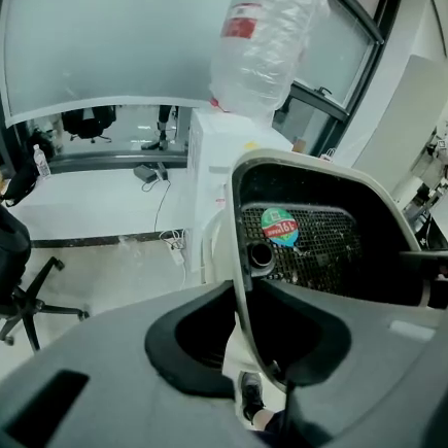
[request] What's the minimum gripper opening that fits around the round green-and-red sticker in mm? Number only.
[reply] 50
